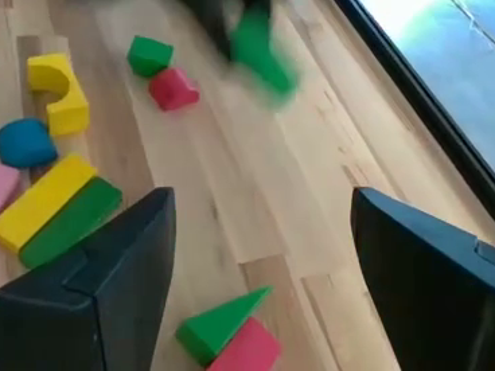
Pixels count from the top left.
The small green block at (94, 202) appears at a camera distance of 30.0cm.
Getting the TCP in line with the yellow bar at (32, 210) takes 13.7cm left and 9.3cm down.
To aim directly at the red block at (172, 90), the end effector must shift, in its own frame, down.
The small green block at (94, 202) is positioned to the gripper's left.
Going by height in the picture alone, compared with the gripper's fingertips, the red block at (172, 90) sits higher.
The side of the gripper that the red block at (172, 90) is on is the left.
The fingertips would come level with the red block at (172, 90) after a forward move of 27.6cm.
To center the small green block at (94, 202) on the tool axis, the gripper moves 10.2cm left and 9.7cm down.
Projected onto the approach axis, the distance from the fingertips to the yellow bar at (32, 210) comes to 15.0cm.
